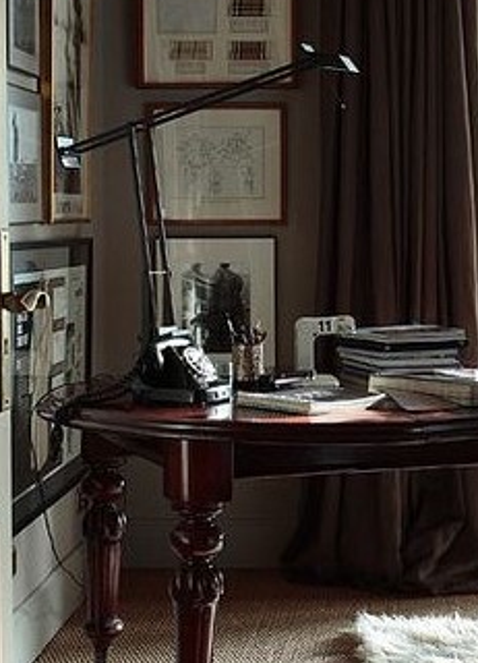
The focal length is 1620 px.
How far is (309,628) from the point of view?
174 inches

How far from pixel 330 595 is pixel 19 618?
3.69 ft

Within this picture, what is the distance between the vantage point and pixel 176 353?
3402mm

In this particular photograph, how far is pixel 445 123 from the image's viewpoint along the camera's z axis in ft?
16.0

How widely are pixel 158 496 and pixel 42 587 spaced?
989mm

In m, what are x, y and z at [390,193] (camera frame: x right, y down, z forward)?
(0.45, -0.41, 4.86)

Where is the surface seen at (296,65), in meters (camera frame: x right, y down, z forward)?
(0.12, -0.58, 3.50)

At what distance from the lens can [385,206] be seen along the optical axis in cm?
485

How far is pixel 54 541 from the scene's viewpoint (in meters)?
4.42

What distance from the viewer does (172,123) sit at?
5021mm

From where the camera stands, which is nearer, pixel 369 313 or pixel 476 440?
pixel 476 440

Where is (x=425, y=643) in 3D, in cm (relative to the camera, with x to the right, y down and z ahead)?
(47, 78, 410)

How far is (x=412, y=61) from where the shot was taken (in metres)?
4.87

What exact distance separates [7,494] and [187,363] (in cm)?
136

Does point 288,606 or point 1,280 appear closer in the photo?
point 1,280

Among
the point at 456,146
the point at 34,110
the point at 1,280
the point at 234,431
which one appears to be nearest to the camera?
the point at 1,280

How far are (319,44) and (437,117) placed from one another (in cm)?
44

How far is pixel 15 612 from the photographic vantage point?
13.0 feet

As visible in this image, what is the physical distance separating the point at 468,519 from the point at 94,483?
1.54 meters

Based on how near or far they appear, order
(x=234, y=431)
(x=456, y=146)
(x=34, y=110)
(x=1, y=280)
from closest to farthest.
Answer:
(x=1, y=280), (x=234, y=431), (x=34, y=110), (x=456, y=146)

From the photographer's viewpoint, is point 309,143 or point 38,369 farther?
point 309,143

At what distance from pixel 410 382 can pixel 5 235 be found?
1526 mm

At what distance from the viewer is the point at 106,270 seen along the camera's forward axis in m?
5.04
